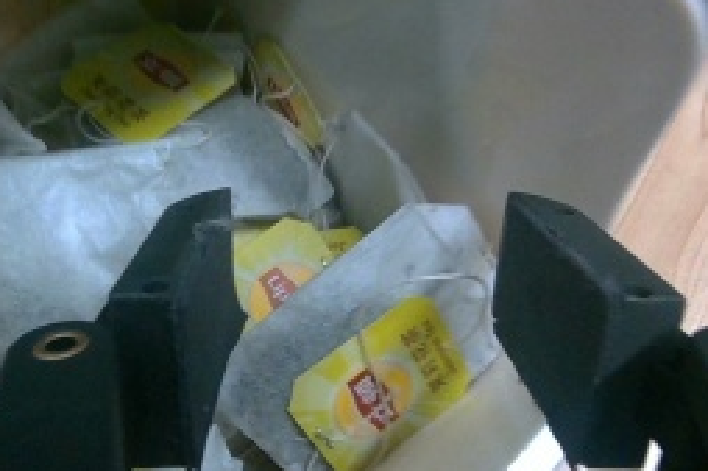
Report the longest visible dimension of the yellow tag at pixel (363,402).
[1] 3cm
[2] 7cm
1
